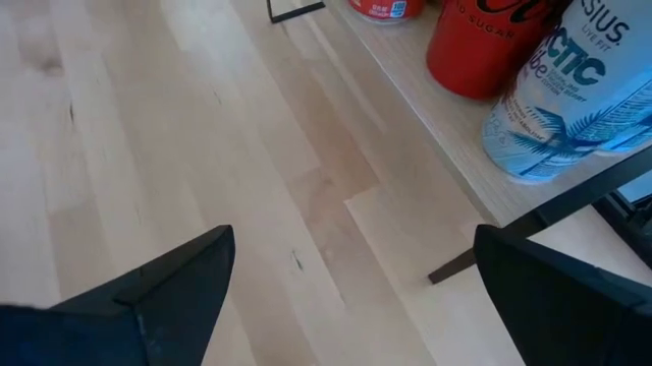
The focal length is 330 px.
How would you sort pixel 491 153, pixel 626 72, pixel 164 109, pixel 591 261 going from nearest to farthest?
pixel 626 72
pixel 491 153
pixel 591 261
pixel 164 109

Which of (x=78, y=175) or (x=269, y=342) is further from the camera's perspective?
(x=78, y=175)

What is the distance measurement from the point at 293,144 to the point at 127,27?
0.303m

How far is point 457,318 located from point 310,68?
335 millimetres

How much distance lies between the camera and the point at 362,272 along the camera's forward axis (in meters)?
0.324

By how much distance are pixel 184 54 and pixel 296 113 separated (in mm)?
179

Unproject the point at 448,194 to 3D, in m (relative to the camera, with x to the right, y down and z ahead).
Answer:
(0.134, 0.013, 0.362)

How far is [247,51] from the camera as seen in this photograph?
442mm

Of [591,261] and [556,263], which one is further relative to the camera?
[591,261]

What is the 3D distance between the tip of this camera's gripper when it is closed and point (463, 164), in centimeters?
13.2

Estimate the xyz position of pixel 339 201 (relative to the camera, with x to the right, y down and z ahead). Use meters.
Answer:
(0.015, 0.021, 0.355)

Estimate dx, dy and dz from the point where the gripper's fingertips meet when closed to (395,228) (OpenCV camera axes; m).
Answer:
(0.062, 0.029, 0.235)

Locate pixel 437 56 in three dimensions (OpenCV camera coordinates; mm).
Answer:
(75, -85, 222)

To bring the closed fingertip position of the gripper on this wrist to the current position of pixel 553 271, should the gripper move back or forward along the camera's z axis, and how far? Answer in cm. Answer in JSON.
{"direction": "back", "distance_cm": 3.3}

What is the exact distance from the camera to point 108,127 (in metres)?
0.387

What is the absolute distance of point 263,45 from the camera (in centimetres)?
44.8

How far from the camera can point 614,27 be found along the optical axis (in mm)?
120

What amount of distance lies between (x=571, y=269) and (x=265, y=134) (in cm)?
34.7

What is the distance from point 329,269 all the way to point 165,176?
205 mm

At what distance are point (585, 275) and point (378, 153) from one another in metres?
0.315

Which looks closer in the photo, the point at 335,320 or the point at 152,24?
the point at 335,320

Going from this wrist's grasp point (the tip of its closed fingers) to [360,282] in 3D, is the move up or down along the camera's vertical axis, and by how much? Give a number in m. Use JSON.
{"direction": "down", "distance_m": 0.078}

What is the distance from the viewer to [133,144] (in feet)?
1.239

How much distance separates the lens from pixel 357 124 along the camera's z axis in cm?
39.7

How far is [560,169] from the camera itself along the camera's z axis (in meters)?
0.185

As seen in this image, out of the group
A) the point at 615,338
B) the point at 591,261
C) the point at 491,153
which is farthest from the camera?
the point at 591,261

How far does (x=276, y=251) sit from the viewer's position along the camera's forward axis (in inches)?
13.02
